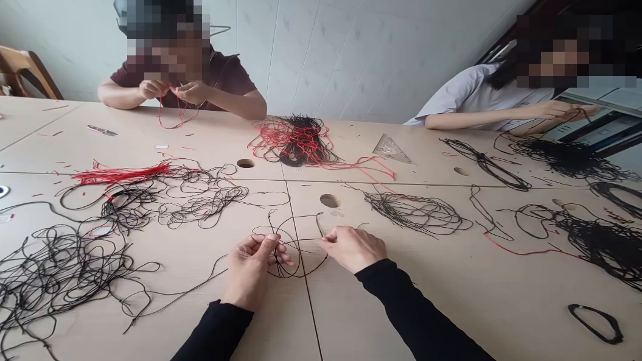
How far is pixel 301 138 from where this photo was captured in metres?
0.684

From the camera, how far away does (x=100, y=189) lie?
30.6 centimetres

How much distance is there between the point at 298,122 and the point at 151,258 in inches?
29.30

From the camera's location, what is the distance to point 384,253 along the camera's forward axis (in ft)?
1.018

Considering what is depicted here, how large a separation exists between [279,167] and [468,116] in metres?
0.851

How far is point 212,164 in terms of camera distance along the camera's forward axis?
469mm

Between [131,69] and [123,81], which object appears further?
[123,81]

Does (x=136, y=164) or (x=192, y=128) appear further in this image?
(x=192, y=128)

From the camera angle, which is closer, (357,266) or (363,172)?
(357,266)

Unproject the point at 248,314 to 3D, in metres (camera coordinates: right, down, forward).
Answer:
(-0.091, 0.231, 0.219)

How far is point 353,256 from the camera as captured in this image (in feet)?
0.935

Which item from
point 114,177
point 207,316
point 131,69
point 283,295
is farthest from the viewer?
point 131,69

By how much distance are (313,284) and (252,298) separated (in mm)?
110

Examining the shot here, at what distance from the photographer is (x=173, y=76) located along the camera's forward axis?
26.72 inches

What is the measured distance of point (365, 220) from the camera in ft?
1.514

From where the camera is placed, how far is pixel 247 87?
708mm

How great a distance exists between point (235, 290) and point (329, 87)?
1946mm

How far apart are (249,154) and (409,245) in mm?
486

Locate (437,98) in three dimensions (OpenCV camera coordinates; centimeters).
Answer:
(48.6, -47.6, 105.4)

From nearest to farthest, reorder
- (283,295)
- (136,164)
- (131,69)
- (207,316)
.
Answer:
(207,316) < (283,295) < (136,164) < (131,69)

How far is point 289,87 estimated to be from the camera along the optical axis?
1.606 m

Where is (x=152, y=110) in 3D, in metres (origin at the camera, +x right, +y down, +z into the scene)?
(-0.617, -0.354, 0.607)

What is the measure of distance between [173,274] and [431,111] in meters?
1.229
